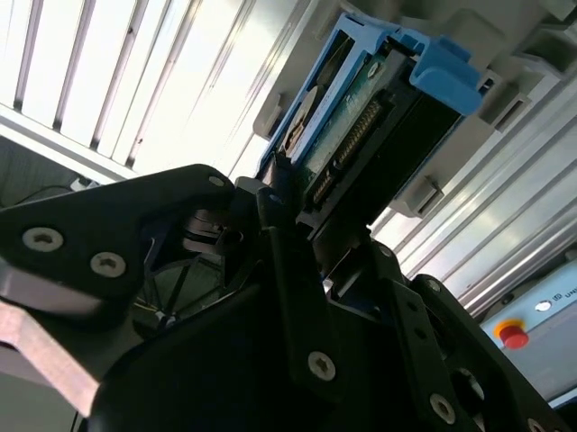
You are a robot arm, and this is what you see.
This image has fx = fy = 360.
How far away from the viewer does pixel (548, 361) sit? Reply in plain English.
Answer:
Pixel (548, 361) lies at roughly 48.5cm from the camera.
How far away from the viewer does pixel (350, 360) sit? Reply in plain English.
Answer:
From where the picture was taken, pixel (350, 360) is about 7.8cm away.
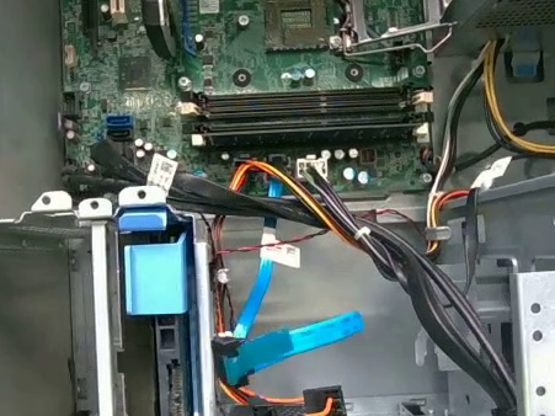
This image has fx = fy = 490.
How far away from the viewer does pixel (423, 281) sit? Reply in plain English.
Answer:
Pixel (423, 281) lies at roughly 24.3cm from the camera.
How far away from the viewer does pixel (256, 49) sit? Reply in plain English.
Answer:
From where the picture was taken, pixel (256, 49) is about 33.4cm away.
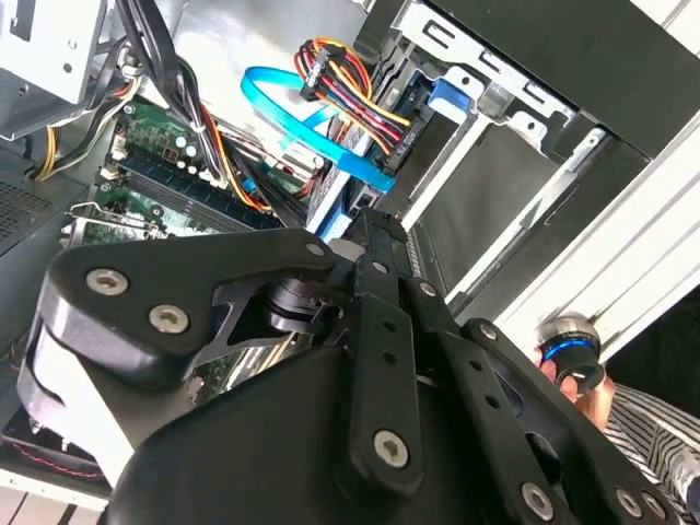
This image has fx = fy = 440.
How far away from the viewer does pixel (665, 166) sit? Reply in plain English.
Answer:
Pixel (665, 166) lies at roughly 36.2cm from the camera.
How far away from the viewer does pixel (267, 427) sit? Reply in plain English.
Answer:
From where the picture was taken, pixel (267, 427) is about 6.5cm away.
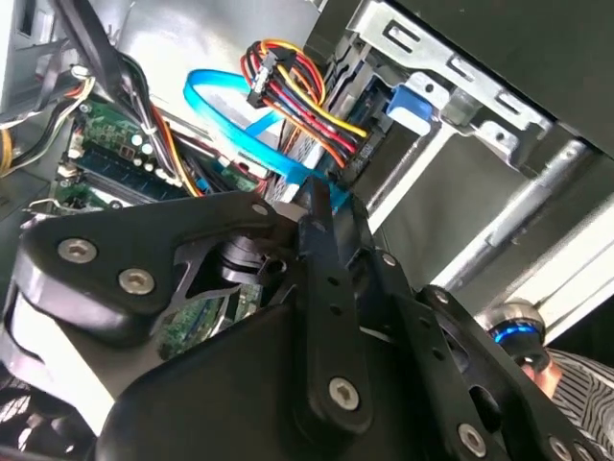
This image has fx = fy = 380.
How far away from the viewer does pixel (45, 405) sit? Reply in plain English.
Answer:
Pixel (45, 405) lies at roughly 31.0cm from the camera.
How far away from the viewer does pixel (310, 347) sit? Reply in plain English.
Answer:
From where the picture was taken, pixel (310, 347) is about 6.9cm away.
